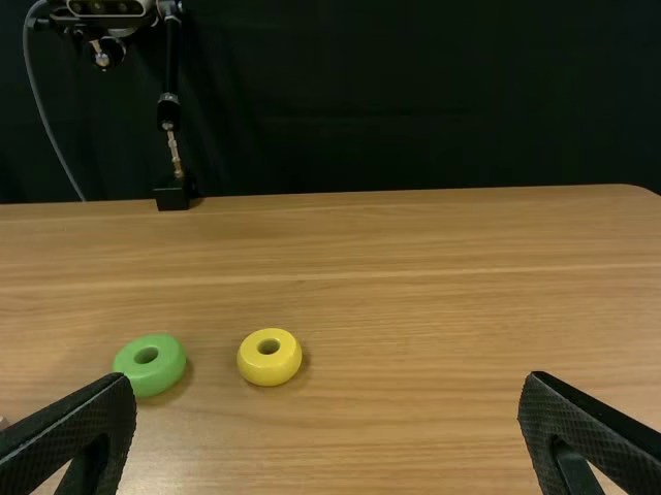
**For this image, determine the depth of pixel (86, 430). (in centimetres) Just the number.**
7.8

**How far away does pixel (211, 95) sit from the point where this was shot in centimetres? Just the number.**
66.9

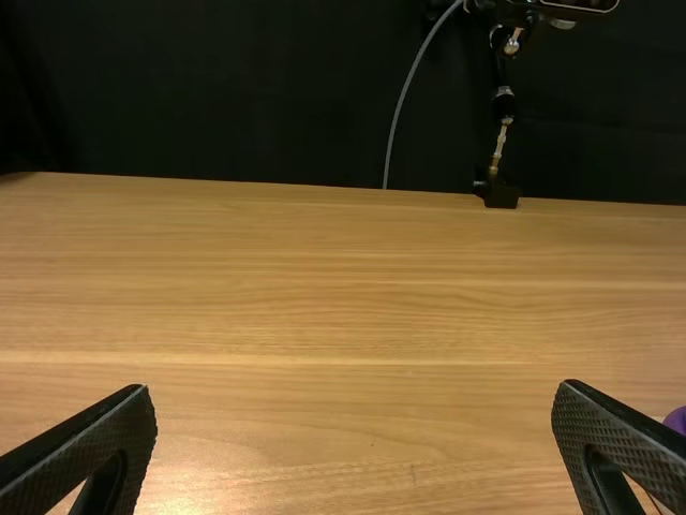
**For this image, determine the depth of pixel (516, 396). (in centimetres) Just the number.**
29.4

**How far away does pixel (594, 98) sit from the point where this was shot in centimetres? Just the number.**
68.1

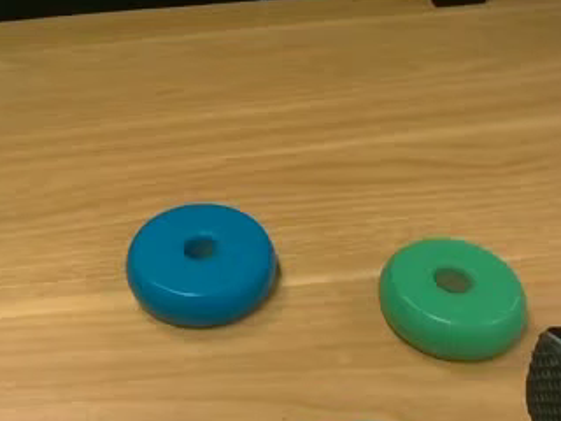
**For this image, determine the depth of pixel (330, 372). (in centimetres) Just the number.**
28.3

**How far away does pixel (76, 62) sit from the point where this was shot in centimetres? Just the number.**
49.8

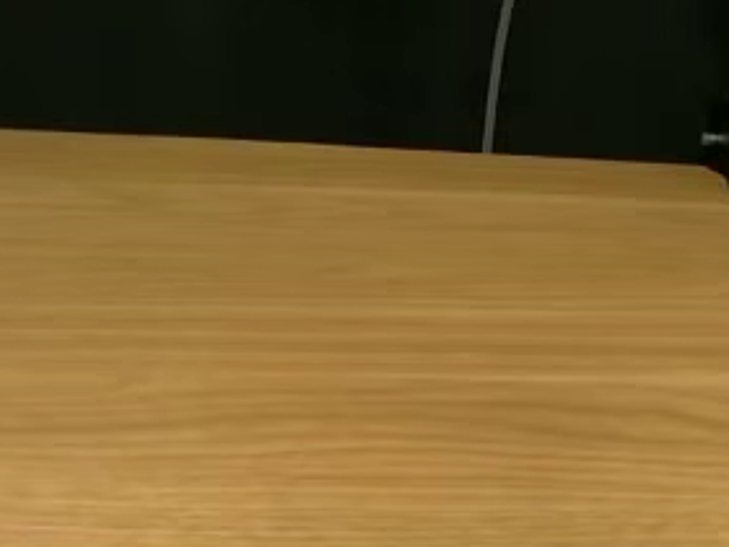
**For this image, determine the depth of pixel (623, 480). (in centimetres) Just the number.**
35.1

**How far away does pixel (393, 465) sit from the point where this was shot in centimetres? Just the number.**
35.1

